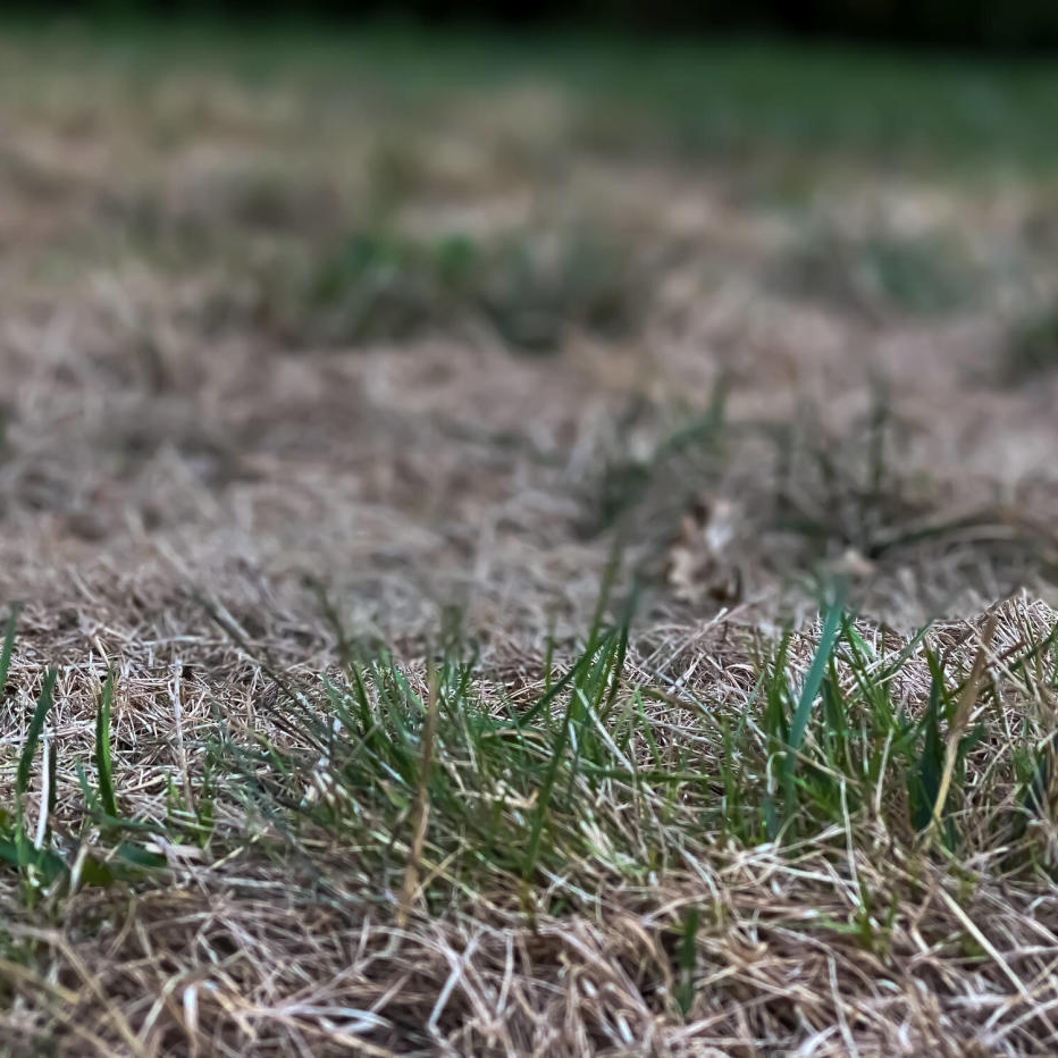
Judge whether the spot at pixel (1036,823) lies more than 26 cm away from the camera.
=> yes
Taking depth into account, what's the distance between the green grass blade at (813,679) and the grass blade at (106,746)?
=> 23.1 cm
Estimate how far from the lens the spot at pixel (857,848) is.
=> 65.5 cm
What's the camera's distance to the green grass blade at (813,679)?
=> 67.9 cm
